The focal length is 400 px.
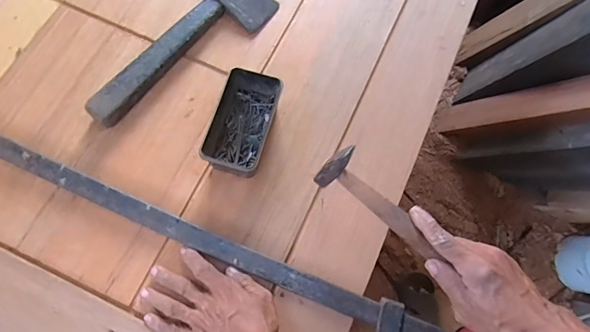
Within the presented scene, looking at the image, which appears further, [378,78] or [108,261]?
[378,78]

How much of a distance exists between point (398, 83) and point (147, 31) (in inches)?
16.00

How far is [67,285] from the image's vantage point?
50.9 cm

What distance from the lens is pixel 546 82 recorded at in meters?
1.18

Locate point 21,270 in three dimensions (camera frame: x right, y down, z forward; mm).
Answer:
(-351, 134, 511)

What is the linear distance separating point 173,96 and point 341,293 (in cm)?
37.7

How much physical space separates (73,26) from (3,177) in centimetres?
25.6

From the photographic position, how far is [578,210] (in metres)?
1.22

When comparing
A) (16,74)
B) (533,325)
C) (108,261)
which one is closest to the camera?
(533,325)

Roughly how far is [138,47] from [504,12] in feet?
3.72

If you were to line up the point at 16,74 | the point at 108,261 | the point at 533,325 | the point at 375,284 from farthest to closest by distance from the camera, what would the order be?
1. the point at 375,284
2. the point at 16,74
3. the point at 108,261
4. the point at 533,325

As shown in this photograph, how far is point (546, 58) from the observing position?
1088mm

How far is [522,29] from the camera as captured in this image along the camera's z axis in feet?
3.72

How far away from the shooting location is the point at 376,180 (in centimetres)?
56.6

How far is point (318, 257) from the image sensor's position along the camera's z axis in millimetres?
540

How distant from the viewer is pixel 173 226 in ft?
1.74

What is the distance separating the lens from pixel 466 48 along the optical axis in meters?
1.33

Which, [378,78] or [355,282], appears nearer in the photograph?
[355,282]

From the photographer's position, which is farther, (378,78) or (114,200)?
(378,78)

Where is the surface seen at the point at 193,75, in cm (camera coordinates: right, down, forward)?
(-15.7, -14.0, 61.7)

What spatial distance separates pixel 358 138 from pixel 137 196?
1.056 ft

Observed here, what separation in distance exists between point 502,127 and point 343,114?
2.416ft

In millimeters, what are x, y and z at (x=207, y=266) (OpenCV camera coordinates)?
(-110, 127, 504)
